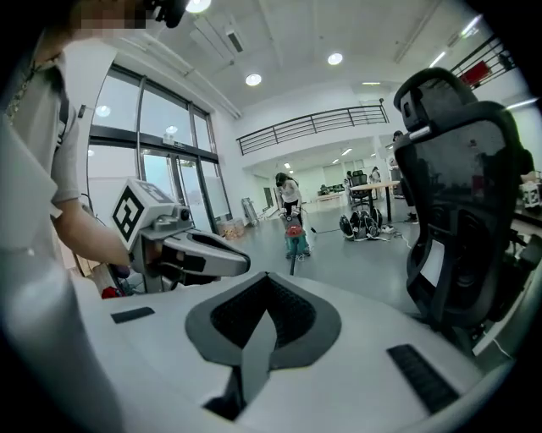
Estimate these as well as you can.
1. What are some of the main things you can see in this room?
Office chair, people, large windows, table, balcony railing, ceiling lights, gripper device
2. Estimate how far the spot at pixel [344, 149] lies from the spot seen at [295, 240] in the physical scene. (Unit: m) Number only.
5.61
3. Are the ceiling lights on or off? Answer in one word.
On
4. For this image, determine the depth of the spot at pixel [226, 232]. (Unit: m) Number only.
3.64
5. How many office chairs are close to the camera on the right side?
There is one office chair close to the camera on the right.
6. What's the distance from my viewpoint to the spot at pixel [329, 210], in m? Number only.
4.50
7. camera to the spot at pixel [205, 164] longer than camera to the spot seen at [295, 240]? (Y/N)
Y.
